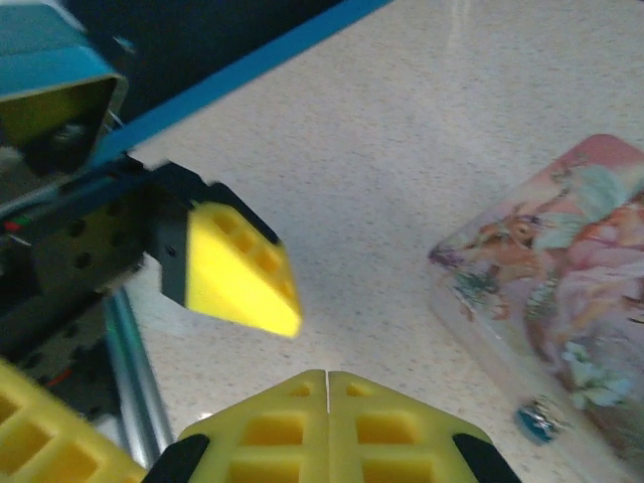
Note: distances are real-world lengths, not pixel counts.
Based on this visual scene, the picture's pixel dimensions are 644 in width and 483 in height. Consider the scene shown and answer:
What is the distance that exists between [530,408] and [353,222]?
22.8cm

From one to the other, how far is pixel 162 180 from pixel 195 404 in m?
0.258

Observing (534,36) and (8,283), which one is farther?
(534,36)

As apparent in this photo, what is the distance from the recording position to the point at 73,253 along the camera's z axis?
13.7 centimetres

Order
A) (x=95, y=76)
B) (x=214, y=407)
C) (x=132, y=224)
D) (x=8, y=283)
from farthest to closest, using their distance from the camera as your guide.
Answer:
(x=214, y=407), (x=132, y=224), (x=8, y=283), (x=95, y=76)

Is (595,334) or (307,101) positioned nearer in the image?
(595,334)

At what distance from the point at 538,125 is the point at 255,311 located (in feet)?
1.297

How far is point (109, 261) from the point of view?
0.157 m

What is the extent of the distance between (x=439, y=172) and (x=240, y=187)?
227 mm

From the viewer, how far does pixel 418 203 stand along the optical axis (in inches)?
15.87

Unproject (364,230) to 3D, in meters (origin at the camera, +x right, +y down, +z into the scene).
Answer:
(0.042, -0.015, 0.401)

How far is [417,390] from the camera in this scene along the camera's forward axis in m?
0.315

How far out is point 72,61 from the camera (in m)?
0.090

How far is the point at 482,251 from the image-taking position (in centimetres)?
27.1

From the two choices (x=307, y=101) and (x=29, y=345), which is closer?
(x=29, y=345)

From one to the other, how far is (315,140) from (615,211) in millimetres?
319

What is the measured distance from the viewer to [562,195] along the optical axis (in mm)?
278

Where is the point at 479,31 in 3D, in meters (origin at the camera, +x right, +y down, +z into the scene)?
(0.207, -0.284, 0.517)

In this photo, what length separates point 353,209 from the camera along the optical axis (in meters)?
0.417

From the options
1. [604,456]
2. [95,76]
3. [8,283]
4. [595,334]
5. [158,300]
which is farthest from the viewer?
[158,300]

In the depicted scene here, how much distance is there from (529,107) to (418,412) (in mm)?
460

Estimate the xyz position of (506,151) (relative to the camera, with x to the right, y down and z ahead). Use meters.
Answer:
(0.193, -0.099, 0.412)

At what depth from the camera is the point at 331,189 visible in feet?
1.435
